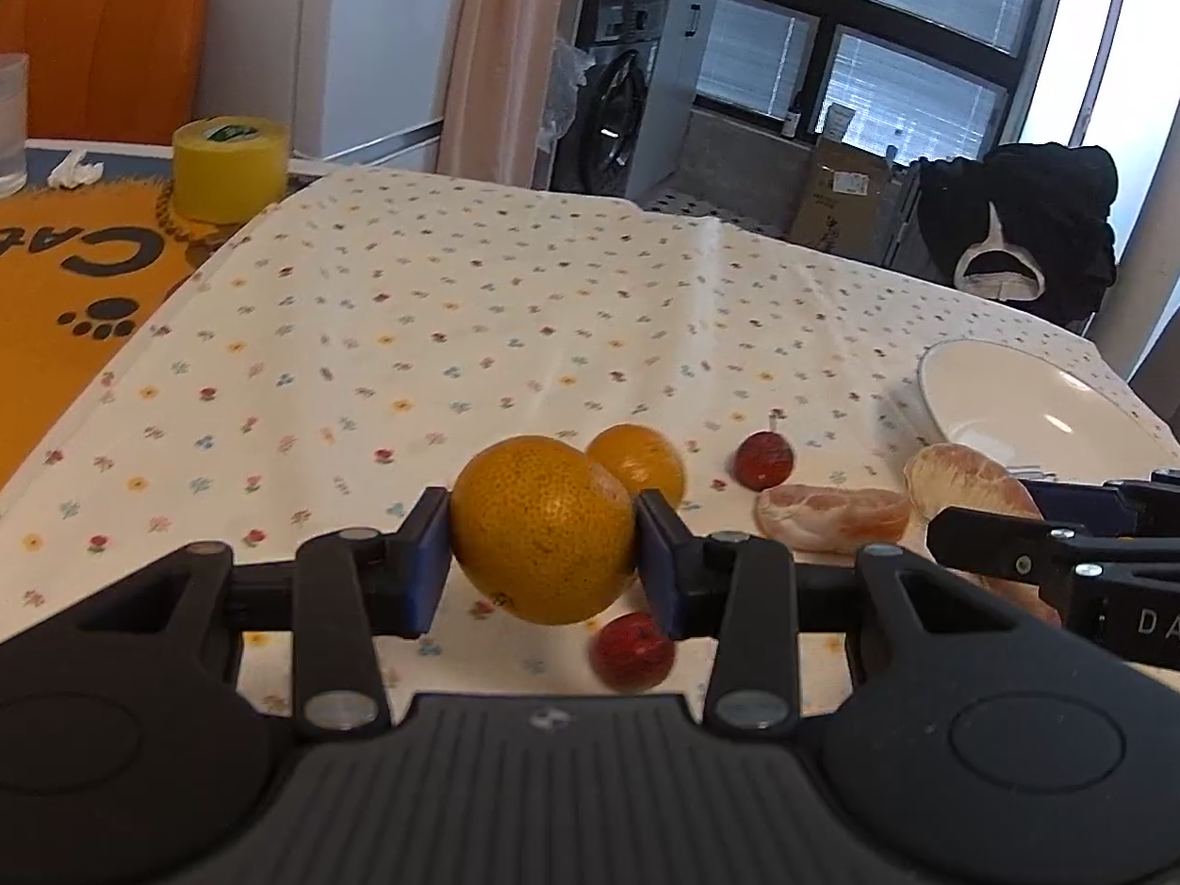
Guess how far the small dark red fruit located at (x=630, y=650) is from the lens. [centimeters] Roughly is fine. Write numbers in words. nineteen centimetres
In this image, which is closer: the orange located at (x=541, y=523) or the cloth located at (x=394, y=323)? the orange
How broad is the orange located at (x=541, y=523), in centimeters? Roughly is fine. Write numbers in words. four centimetres
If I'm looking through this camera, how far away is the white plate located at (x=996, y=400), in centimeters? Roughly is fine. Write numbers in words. thirty-six centimetres
